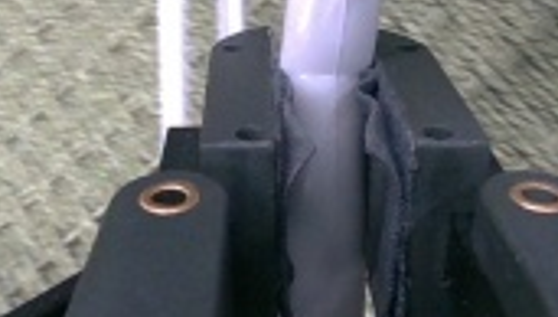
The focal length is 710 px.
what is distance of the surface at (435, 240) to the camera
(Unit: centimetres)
8.7
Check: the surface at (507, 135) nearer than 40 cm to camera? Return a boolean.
true
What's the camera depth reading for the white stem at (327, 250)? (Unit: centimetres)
9.9
